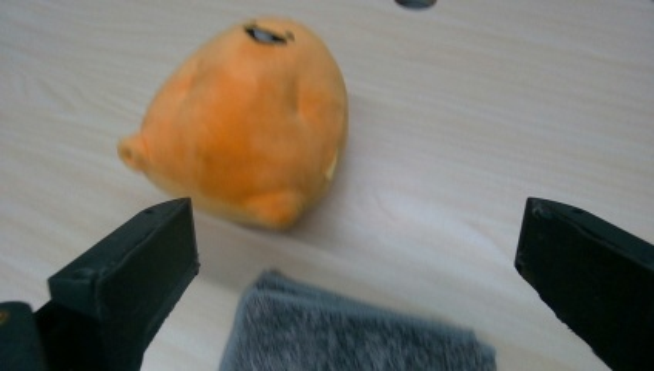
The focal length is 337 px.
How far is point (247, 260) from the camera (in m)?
0.233
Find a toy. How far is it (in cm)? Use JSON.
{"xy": [247, 124], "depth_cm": 17.5}
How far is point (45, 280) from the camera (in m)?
0.233
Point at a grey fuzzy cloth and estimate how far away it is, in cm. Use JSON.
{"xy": [347, 332], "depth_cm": 19.1}
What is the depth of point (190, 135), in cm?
17.4
